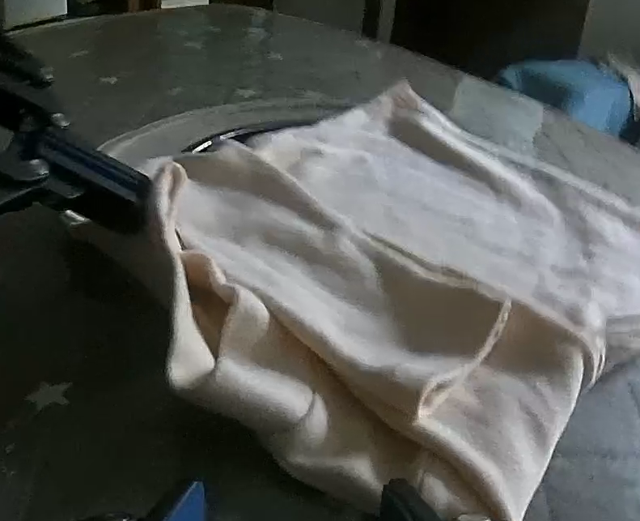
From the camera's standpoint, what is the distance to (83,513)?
0.162m

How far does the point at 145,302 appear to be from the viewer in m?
0.252

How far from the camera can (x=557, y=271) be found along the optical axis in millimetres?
316

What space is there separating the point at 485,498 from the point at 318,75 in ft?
1.605

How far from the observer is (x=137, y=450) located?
18.7 centimetres

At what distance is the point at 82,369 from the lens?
0.701 ft

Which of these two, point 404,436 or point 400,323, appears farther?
point 400,323

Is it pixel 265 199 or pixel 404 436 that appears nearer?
pixel 404 436

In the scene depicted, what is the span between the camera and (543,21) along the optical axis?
7.148ft

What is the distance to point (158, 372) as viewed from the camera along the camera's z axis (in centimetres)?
21.8

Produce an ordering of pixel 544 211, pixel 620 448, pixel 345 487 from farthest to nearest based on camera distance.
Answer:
pixel 544 211, pixel 620 448, pixel 345 487

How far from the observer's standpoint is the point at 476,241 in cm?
33.4

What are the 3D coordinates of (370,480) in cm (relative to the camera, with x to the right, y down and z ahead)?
(1.6, 6.7, 17.4)

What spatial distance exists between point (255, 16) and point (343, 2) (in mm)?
2008

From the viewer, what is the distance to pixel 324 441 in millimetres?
183

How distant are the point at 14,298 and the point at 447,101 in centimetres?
44.4

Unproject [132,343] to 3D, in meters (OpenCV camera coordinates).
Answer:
(-0.075, 0.032, 0.230)

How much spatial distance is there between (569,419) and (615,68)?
1696 millimetres

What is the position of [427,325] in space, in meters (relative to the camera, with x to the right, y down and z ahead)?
(0.043, 0.025, 0.234)

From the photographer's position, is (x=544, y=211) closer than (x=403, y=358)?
No

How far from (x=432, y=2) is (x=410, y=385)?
2.677 metres

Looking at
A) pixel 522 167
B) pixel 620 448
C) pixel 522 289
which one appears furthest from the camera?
pixel 522 167

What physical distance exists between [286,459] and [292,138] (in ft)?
0.864
